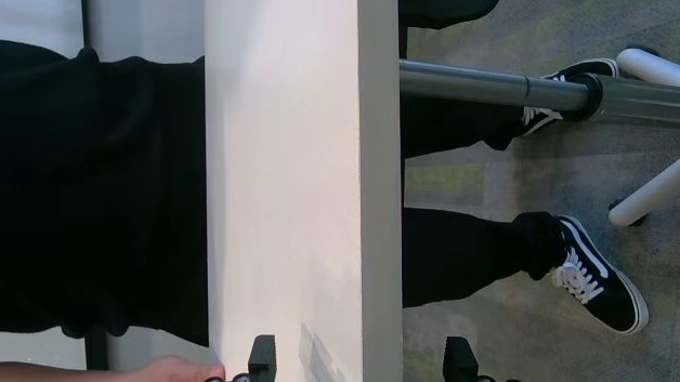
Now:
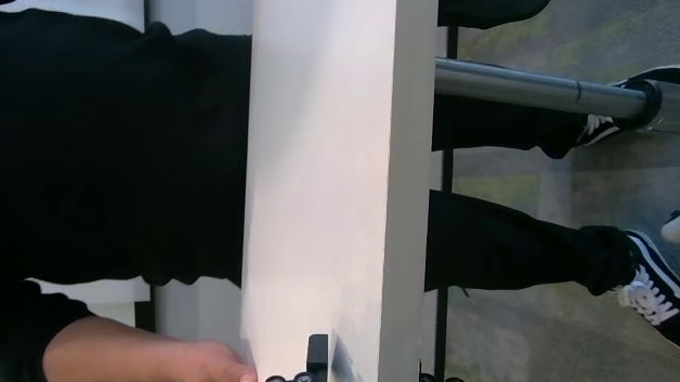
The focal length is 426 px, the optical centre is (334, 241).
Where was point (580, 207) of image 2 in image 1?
[521, 194]
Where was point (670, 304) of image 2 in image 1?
[596, 283]
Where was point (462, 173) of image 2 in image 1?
[414, 163]
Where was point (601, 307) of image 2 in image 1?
[539, 289]
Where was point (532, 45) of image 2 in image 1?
[475, 37]
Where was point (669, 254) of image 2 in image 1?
[597, 237]
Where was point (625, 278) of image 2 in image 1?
[558, 261]
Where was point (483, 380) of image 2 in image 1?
[436, 363]
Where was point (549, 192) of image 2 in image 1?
[492, 180]
